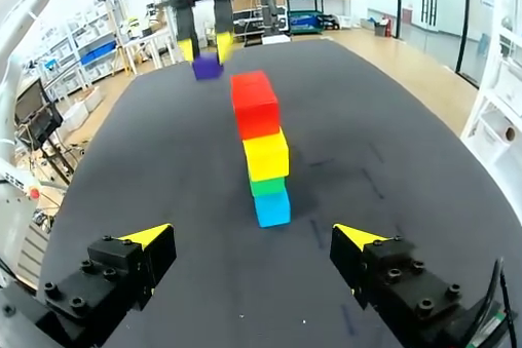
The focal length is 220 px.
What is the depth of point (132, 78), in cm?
299.3
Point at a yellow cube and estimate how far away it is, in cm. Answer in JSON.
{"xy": [266, 153], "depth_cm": 15.4}
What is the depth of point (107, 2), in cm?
250.4
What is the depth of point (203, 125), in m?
0.344
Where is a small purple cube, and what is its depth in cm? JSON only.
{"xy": [207, 67], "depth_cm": 24.8}
